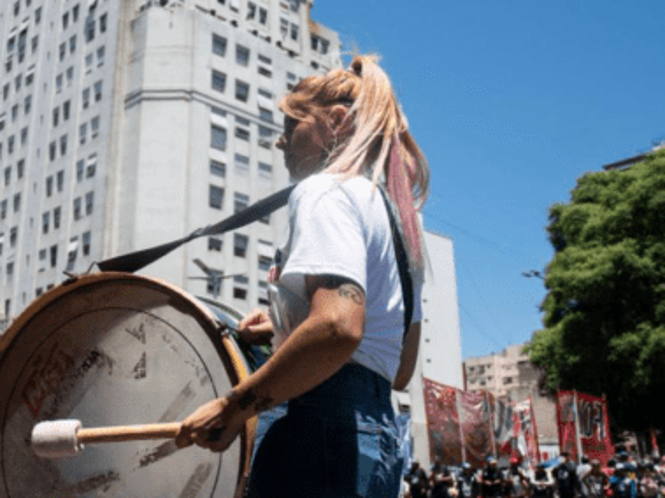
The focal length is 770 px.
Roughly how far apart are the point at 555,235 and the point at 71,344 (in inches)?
1328

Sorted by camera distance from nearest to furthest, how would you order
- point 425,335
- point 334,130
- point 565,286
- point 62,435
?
point 62,435, point 334,130, point 565,286, point 425,335

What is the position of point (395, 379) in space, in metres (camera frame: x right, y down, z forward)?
(0.17, 0.36, 2.13)

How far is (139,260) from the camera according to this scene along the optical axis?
2.11 meters

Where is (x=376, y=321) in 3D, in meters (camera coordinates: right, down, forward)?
(0.10, 0.17, 1.83)

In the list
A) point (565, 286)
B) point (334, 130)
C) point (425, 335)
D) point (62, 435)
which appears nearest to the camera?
point (62, 435)

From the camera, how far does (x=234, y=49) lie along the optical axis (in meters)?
47.7

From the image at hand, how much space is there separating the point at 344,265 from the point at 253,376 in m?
0.30

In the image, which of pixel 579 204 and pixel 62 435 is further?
pixel 579 204

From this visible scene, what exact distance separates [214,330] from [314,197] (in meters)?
0.43

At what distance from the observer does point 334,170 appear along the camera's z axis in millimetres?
1842

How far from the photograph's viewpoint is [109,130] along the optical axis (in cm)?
4317

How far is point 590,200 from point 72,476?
3316cm

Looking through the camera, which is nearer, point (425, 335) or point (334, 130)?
point (334, 130)

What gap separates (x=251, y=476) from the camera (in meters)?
1.71

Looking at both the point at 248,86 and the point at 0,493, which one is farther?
the point at 248,86

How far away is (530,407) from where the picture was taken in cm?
2426

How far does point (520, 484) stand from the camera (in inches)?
790

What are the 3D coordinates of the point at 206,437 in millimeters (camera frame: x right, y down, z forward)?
(-264, 394, 1596)

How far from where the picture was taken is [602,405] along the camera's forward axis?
2334 centimetres

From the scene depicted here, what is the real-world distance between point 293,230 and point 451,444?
824 inches

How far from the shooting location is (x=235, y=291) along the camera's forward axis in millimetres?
42814

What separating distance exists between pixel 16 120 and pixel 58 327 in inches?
2100
